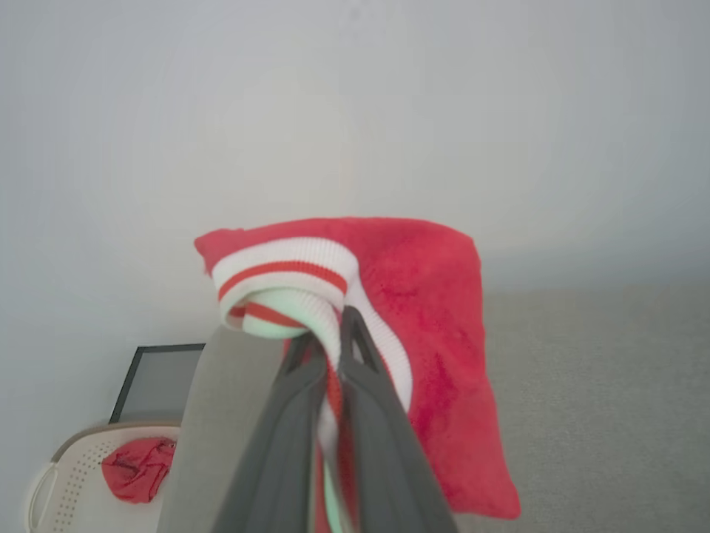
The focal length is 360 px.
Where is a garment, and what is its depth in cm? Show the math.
Position in the image: (136, 465)
Endpoints: (137, 440), (137, 503)
Size in the image = 503 - 440 = 63 px
Physical size ≈ 10.7 cm
Depth = focal length · physical size / size in the image = 360 · 10.7 / 63 = 61.1 cm
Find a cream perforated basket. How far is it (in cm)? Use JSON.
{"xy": [74, 505], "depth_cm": 65.3}
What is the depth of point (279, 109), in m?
0.460
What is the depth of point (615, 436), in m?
0.394
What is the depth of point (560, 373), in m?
0.449
